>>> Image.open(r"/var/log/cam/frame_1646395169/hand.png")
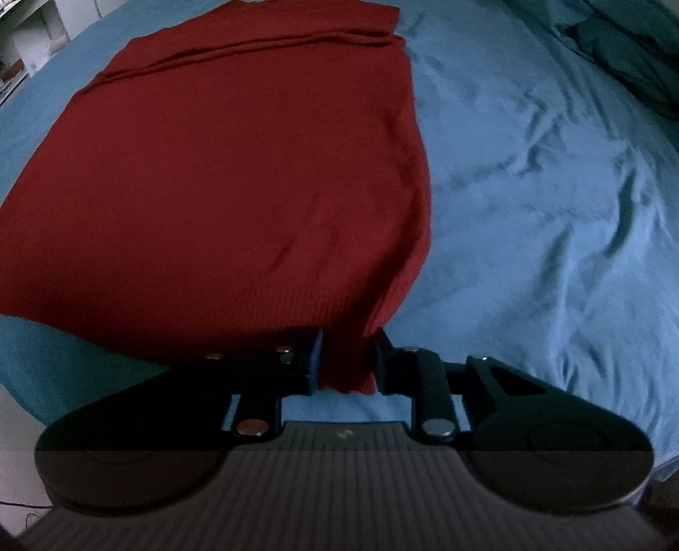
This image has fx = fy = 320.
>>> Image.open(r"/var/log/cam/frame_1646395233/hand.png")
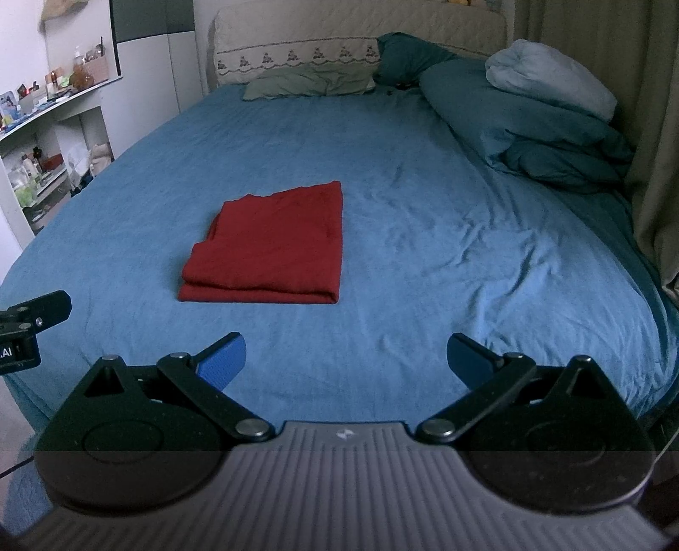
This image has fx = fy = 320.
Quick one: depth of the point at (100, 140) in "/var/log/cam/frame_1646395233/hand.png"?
That's 98.0 cm.
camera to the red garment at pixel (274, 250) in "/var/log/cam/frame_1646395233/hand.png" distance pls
It's 49.7 cm away.
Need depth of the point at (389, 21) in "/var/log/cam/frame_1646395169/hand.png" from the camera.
Depth: 30.9 cm.
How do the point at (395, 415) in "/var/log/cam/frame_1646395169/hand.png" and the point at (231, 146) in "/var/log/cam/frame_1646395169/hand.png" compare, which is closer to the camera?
The point at (395, 415) in "/var/log/cam/frame_1646395169/hand.png" is closest.
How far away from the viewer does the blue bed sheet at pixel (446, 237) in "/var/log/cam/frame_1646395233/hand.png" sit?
54.7 cm, roughly.
